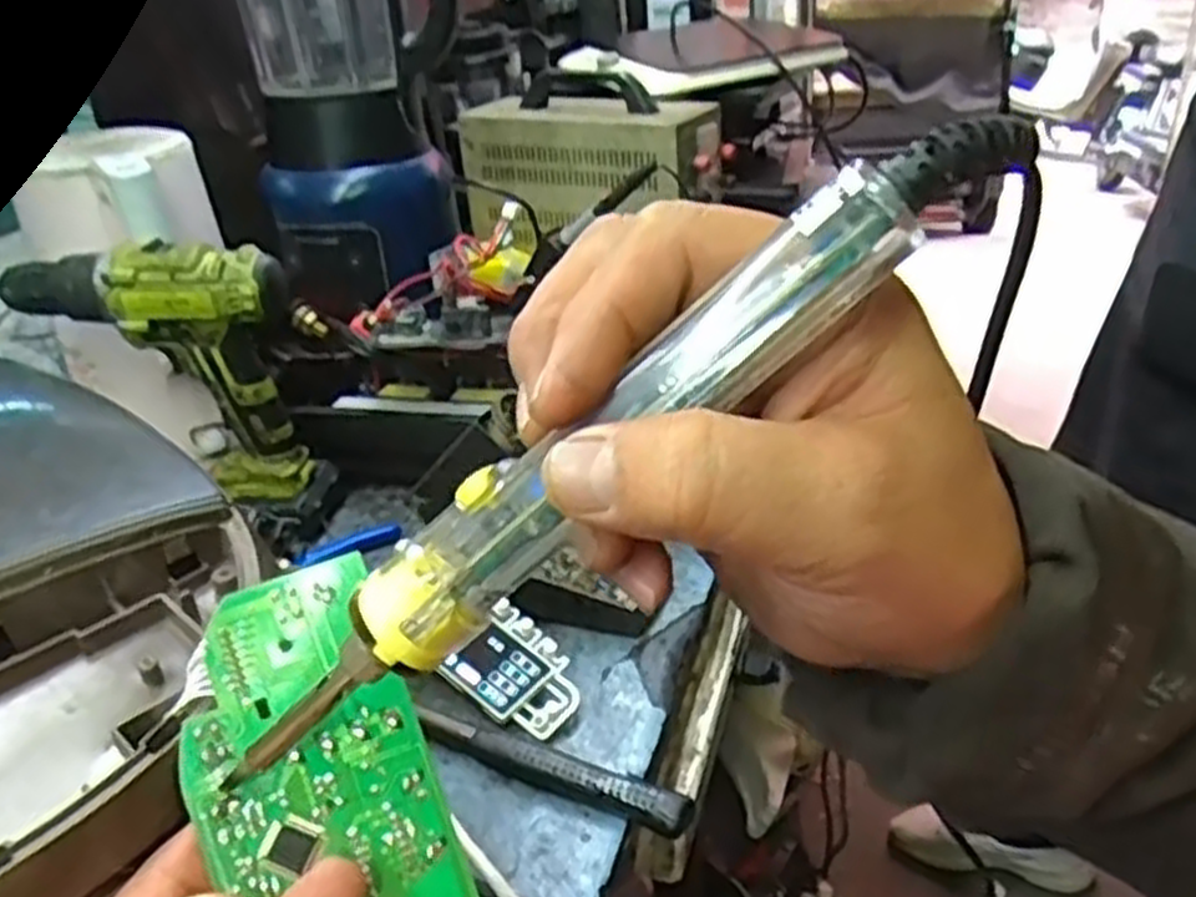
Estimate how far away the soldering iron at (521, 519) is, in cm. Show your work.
Opposite edges: (223, 782), (1019, 114)
Real size parallel to the image plane ~ 22.1 cm
Size in the image = sqrt((1019 - 223)**2 + (782 - 114)**2) = 1039 px
Focal length ~ 990 px
Distance from the camera = focal length * real size / size in the image = 990 * 22.1 / 1039 = 21.1 cm
